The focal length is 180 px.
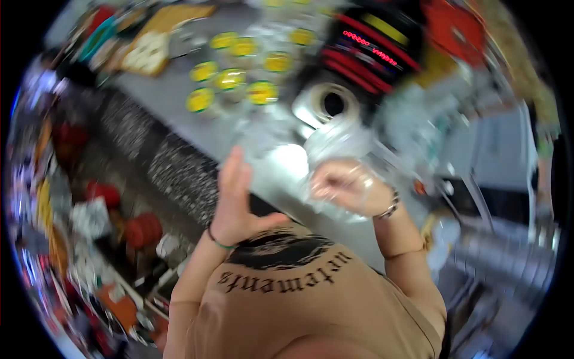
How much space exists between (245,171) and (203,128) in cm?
52.8

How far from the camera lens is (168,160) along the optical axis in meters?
1.356

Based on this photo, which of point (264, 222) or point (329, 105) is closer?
point (264, 222)

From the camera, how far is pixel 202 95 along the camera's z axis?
479 millimetres

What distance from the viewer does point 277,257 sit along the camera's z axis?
10.42 inches

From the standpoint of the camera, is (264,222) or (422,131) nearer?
(264,222)

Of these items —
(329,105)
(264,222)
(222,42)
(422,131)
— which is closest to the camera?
(264,222)

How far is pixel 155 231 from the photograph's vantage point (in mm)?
1259

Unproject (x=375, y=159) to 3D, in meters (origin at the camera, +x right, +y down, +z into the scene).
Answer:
(0.328, -0.086, 0.624)

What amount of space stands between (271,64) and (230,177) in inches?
16.83

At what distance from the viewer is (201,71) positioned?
462mm

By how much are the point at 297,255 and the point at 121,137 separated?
79.04 inches

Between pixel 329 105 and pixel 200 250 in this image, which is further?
pixel 329 105

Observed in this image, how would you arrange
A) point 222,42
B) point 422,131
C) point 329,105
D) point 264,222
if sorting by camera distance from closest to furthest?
point 264,222
point 222,42
point 422,131
point 329,105

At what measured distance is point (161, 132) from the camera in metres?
1.353

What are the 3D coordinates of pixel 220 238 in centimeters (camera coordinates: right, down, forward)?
(-10.2, 8.5, 25.9)

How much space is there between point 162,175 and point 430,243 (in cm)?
197.0

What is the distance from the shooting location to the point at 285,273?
0.230 metres

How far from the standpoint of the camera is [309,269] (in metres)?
0.235

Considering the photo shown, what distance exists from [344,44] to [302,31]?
253 mm

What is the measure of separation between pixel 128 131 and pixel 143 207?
0.784 m

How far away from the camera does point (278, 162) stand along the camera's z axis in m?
0.607

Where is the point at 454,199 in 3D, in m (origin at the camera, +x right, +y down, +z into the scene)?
(0.765, 0.075, 0.573)
